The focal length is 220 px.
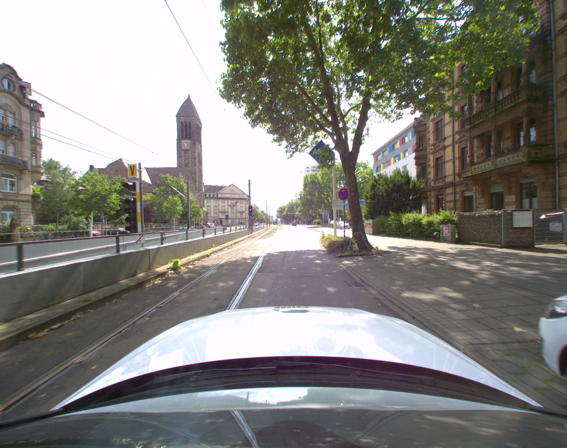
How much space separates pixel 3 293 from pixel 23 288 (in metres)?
0.21

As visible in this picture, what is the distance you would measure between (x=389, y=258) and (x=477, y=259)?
2.66 metres

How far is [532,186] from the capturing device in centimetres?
1323

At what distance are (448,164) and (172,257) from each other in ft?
77.4

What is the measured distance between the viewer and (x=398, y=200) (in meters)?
19.7

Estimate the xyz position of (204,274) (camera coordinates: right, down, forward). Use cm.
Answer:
(-239, 151, 667)

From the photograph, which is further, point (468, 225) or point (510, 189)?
point (510, 189)

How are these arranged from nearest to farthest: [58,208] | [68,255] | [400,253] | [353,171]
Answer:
[400,253], [353,171], [68,255], [58,208]

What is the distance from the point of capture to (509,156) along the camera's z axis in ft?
44.0

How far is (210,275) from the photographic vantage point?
652 cm

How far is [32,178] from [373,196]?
41.0 meters

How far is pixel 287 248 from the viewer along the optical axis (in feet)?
42.4

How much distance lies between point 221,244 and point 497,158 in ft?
62.5

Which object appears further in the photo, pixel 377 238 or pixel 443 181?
pixel 443 181

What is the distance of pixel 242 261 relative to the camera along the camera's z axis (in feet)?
28.2

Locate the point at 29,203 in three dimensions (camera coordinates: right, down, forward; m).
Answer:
(-30.97, -2.51, 27.31)

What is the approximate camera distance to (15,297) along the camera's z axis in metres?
3.33

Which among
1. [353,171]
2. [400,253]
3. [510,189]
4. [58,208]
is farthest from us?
[58,208]

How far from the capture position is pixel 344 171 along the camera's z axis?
11.2 metres

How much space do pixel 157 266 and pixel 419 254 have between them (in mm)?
9451

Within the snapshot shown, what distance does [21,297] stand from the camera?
3424 mm

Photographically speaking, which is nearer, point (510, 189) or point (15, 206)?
point (510, 189)

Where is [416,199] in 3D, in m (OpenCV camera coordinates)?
(12.19, -2.20, 19.78)
